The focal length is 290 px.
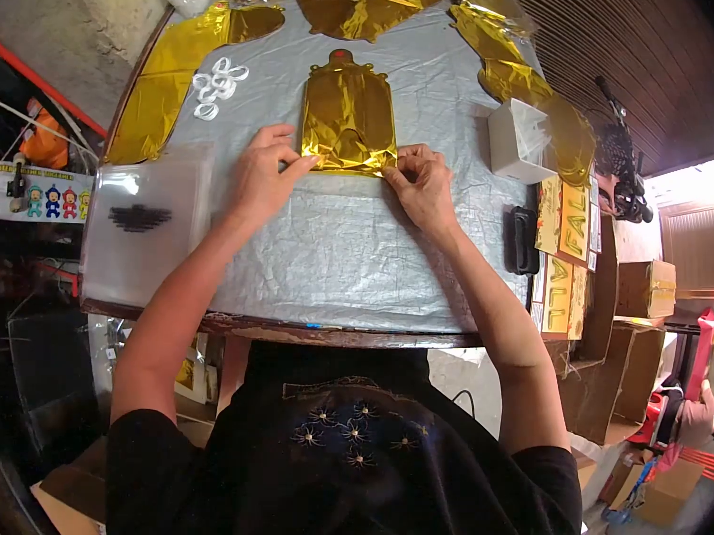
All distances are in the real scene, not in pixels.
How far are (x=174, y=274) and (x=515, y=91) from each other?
0.667 meters

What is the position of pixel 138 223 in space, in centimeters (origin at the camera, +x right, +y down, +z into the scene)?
(-31.0, -6.3, 32.8)

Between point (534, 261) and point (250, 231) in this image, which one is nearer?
point (250, 231)

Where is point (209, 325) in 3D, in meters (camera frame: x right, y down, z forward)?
(-0.193, 0.078, 0.344)

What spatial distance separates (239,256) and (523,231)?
44.9cm

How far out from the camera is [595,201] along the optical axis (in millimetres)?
423

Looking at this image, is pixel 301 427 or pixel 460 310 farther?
pixel 460 310

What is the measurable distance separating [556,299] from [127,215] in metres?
0.717

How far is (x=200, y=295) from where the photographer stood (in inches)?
11.51

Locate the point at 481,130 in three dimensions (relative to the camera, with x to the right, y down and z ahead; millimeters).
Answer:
(222, -236, 437)

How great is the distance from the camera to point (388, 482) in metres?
0.196

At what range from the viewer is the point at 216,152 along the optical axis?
36.7 centimetres

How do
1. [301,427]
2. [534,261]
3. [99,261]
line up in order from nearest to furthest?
[301,427]
[99,261]
[534,261]

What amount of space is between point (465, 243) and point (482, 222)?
0.374ft

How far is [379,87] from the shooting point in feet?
1.296

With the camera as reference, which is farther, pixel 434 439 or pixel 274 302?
pixel 274 302

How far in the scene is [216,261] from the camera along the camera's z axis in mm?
297

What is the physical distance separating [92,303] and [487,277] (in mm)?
560

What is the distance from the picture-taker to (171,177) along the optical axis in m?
0.338

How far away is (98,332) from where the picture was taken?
0.712m

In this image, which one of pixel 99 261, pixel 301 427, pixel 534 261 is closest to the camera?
pixel 301 427

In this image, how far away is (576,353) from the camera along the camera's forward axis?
92.6 cm

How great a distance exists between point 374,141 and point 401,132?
0.064 meters
